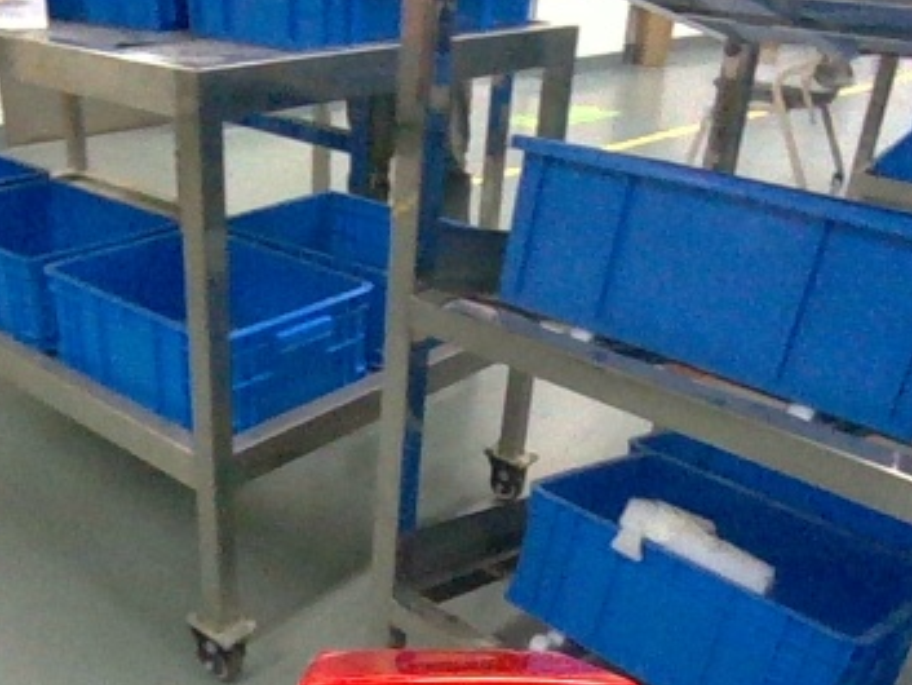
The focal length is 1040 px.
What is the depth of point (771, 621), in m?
1.124
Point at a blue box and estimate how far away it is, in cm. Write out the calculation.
Location: (786, 663)
Edge pixels: (537, 489), (897, 670)
Apparent span = sqrt((897 - 537)**2 + (670 - 489)**2) = 403 px
Real span ~ 46.4 cm
Depth = focal length * real span / apparent span = 1040 * 46.4 / 403 = 119.7 cm
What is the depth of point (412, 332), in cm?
118.6
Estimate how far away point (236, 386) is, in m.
1.465
